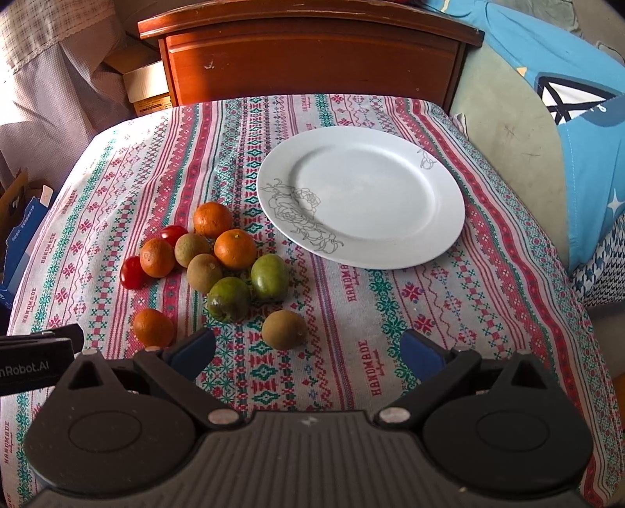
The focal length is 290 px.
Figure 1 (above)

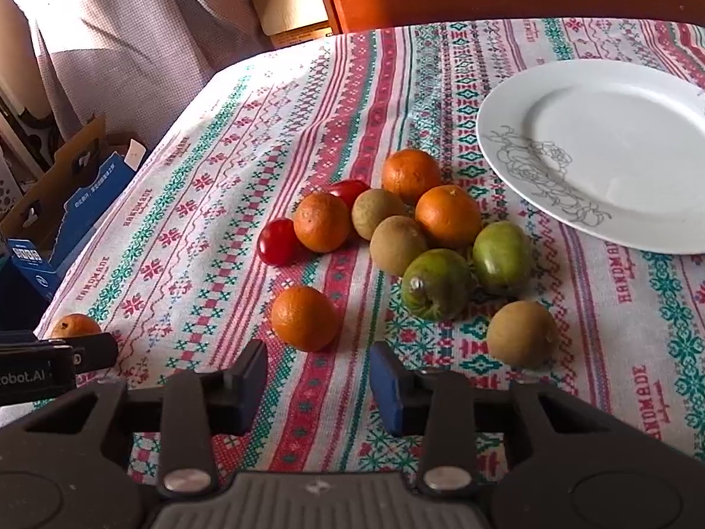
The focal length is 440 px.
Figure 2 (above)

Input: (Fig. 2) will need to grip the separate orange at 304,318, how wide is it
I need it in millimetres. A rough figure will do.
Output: Approximately 31 millimetres.
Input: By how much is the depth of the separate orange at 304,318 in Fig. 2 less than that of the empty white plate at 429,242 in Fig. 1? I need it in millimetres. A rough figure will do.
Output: 49 millimetres.
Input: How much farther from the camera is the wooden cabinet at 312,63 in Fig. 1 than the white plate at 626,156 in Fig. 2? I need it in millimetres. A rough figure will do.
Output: 127 millimetres.
